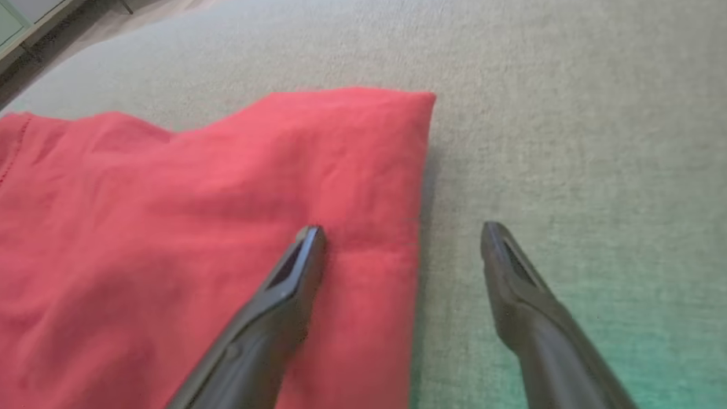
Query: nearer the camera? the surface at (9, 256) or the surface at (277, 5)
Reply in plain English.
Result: Of the surface at (9, 256) and the surface at (277, 5), the one in front from the camera's view is the surface at (9, 256).
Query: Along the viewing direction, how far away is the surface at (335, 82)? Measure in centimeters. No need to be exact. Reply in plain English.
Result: In camera coordinates, the surface at (335, 82) has a depth of 20 cm.
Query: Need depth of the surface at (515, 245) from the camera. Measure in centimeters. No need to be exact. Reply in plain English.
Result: The distance between the lens and the surface at (515, 245) is 9 cm.
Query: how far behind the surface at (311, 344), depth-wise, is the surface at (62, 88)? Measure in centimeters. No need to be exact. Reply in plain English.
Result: The surface at (62, 88) is farther from the camera than the surface at (311, 344) by 28 cm.
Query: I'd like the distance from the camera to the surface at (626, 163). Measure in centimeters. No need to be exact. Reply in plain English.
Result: The distance between the lens and the surface at (626, 163) is 11 cm.
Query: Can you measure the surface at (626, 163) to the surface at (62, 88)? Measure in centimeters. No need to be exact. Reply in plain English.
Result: The surface at (626, 163) and the surface at (62, 88) are 46 cm apart.
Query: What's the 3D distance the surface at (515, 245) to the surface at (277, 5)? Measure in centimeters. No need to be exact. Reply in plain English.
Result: In the real scene, the surface at (515, 245) and the surface at (277, 5) are separated by 29 cm, point to point.
